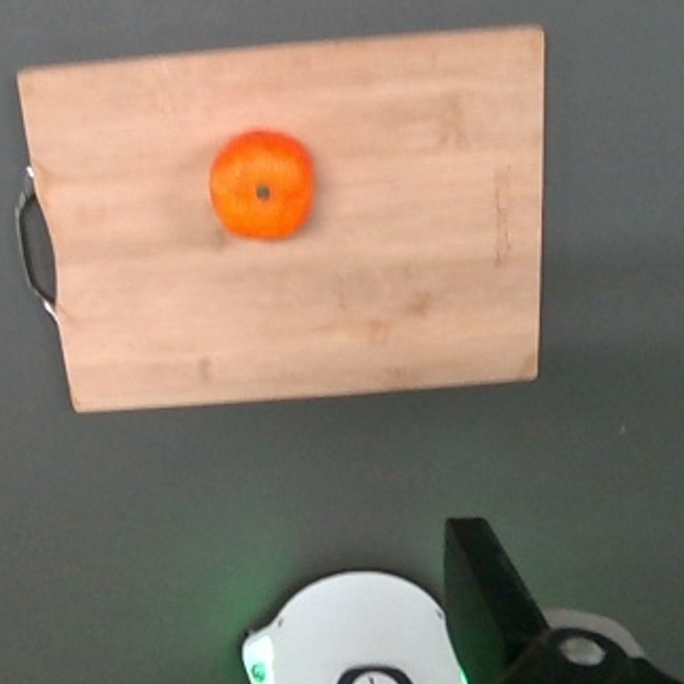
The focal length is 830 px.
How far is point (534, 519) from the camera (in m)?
0.62
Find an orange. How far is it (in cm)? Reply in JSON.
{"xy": [264, 187], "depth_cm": 48.1}
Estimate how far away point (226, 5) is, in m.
0.52
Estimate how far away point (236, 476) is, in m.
0.62
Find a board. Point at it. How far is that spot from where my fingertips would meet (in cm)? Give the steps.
Where the fingertips would meet: at (207, 572), depth ≈ 16.4 cm
Board: at (423, 319), depth ≈ 56.4 cm
Ahead = object depth − fingertip depth = 56.4 − 16.4 = 40.0 cm
Right of the fingertips ≈ 12.3 cm
Down from the fingertips ≈ -2.3 cm
Distance = √(ahead² + right² + down²) = √(40.0² + 12.3² + (-2.3)²) = 41.9 cm
